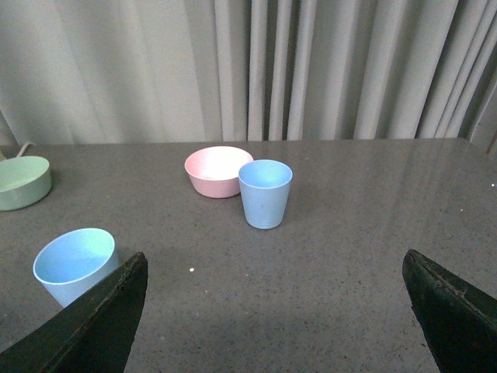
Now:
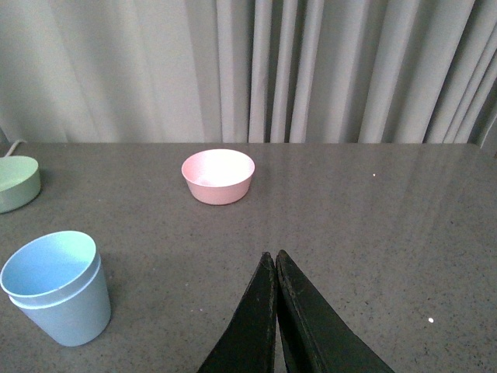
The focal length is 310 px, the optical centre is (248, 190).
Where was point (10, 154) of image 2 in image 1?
[21, 155]
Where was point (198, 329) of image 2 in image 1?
[203, 308]
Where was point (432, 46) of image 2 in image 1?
[420, 45]
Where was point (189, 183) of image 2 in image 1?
[192, 178]
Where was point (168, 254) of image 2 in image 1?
[174, 243]
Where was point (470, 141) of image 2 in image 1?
[461, 135]
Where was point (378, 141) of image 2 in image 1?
[372, 137]
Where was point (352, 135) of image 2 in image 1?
[347, 131]
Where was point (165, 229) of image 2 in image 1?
[170, 221]
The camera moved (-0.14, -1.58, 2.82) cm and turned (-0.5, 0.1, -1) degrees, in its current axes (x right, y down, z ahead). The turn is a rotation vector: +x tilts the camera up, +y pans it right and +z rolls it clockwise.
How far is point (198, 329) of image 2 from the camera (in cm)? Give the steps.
Same point in image 1: (203, 308)
Lens distortion: small
Corrected for the turn = (203, 308) rotated by (0.5, -0.1, 1) degrees = (201, 304)
Parallax in y = 304 - 329 = -25 px
Pixels from centre = 304 - 190 = 114 px
Depth = (focal length * move down - pixels from centre * move ahead) / parallax = (310 * (-1.58) - 114 * 2.82) / (-25) = (-489.8 - 321.48) / (-25) = -811.28 / (-25) = 32.5 cm
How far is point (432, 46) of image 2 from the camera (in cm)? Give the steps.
Same point in image 1: (420, 45)
Lens distortion: small
Corrected for the turn = (420, 45) rotated by (0.5, -0.1, 1) degrees = (423, 45)
Parallax in x = 423 - 432 = -9 px, too small to triangulate
Depth ≈ 56.2 cm
